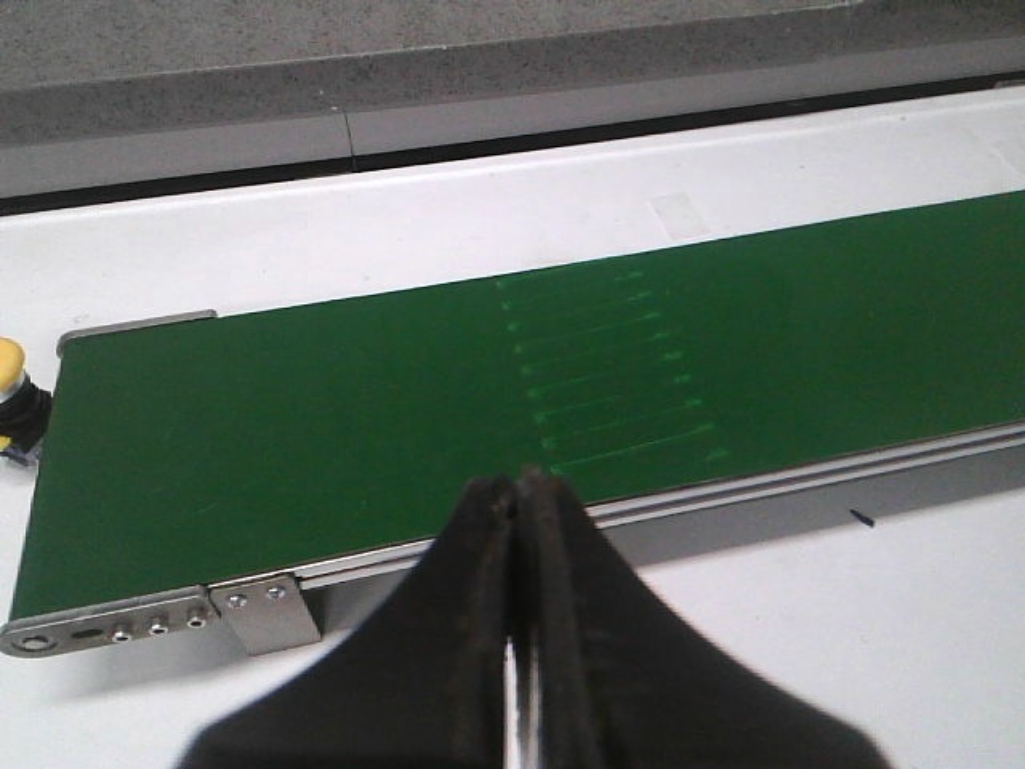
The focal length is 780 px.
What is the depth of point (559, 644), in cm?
7.4
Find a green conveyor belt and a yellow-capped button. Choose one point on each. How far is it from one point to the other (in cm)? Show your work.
Green conveyor belt: at (244, 444), depth ≈ 36.2 cm
Yellow-capped button: at (12, 356), depth ≈ 39.1 cm
Gap in the image plane ≈ 13.0 cm
Depth gap = 39.1 - 36.2 = 2.9 cm
Distance = sqrt(gap in the image plane^2 + depth gap^2) = sqrt(13.0^2 + 2.9^2) = 13.3 cm
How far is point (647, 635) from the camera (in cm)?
7.3
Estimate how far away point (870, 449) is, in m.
0.357
